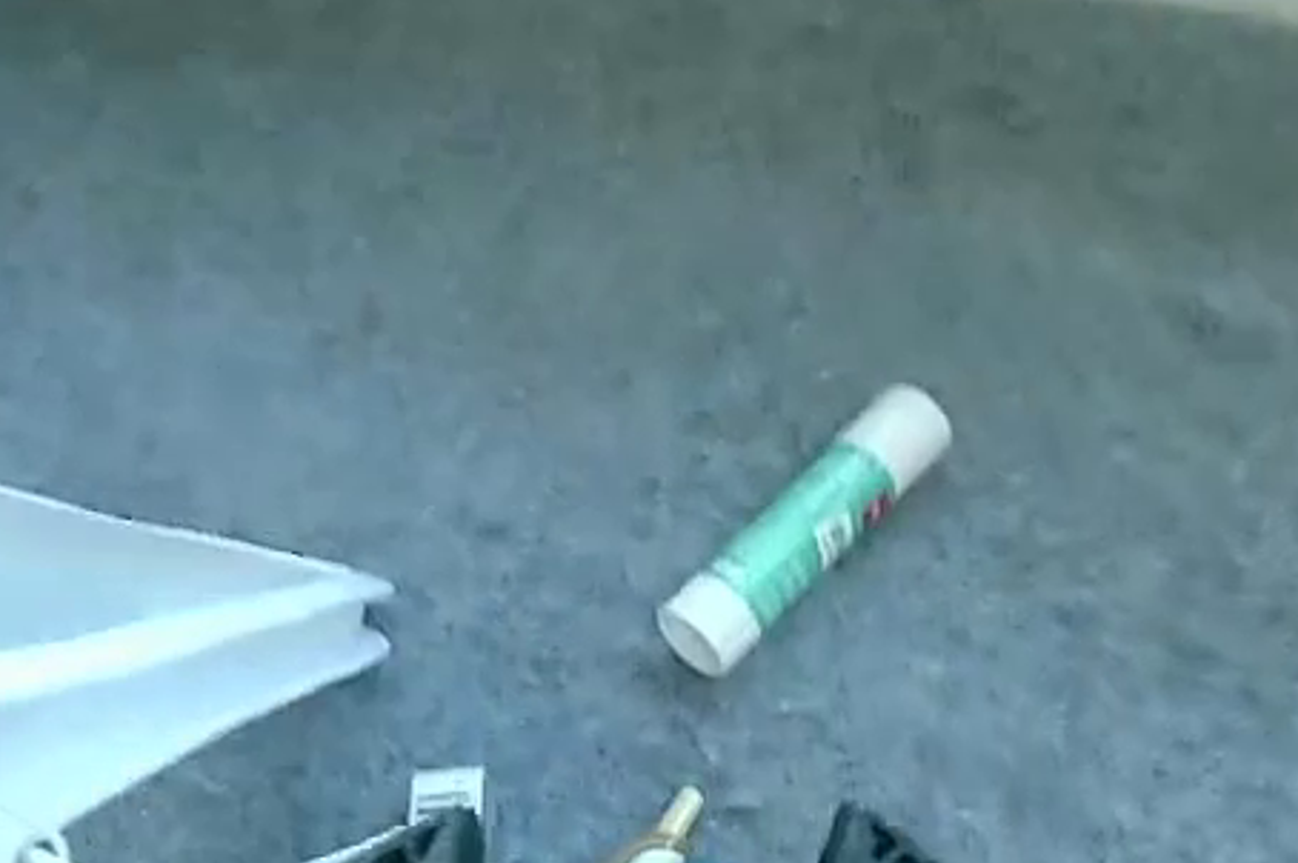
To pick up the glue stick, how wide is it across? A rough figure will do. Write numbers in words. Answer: two centimetres
